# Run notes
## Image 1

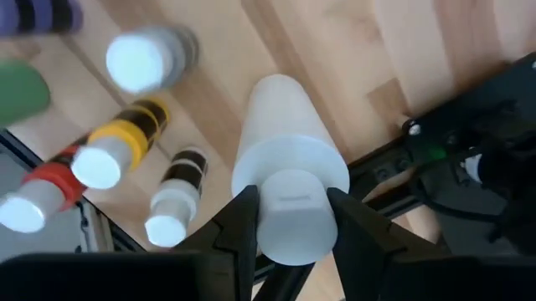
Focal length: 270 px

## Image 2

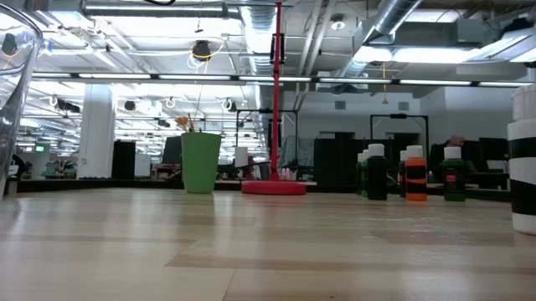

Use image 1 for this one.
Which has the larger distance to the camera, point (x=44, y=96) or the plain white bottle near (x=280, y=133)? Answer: Between the plain white bottle near (x=280, y=133) and point (x=44, y=96), the one that lies farther from the camera is point (x=44, y=96).
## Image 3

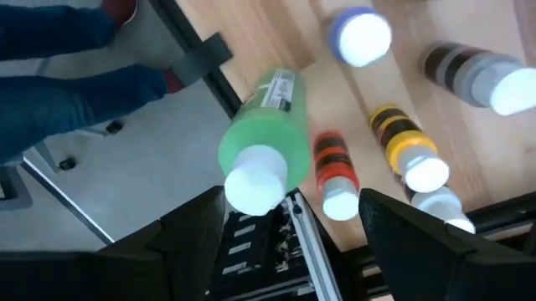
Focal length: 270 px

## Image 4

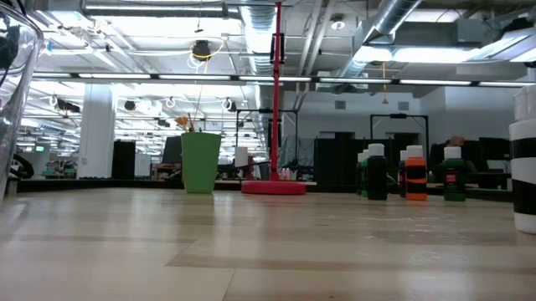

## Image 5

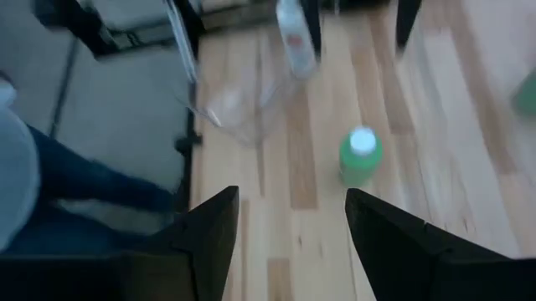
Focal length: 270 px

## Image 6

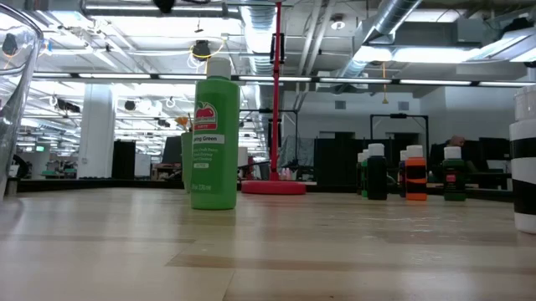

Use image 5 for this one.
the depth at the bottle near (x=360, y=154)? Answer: The camera is separated from the bottle near (x=360, y=154) by 0.304 metres.
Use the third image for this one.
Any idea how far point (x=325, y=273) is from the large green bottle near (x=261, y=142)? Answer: Between point (x=325, y=273) and the large green bottle near (x=261, y=142), the distance is 0.206 metres.
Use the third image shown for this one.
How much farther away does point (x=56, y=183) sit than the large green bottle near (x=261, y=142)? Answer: Point (x=56, y=183) is farther from the camera than the large green bottle near (x=261, y=142) by 1.339 metres.
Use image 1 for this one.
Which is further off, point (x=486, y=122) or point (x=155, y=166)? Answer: Out of point (x=486, y=122) and point (x=155, y=166), the one further from the camera is point (x=155, y=166).
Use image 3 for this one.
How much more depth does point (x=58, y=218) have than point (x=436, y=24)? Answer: With point (x=436, y=24) set to zero depth, point (x=58, y=218) sits at 1.386 metres.
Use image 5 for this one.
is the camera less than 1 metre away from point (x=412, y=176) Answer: yes
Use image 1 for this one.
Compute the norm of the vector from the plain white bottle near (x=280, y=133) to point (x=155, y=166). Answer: Point (x=155, y=166) lies at a distance from the plain white bottle near (x=280, y=133) of about 0.195 metres.
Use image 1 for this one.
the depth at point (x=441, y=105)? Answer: Point (x=441, y=105) appears at a camera distance of 0.235 metres.
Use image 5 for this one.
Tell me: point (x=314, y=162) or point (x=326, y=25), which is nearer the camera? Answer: Of point (x=314, y=162) and point (x=326, y=25), the camera is closer to point (x=314, y=162).
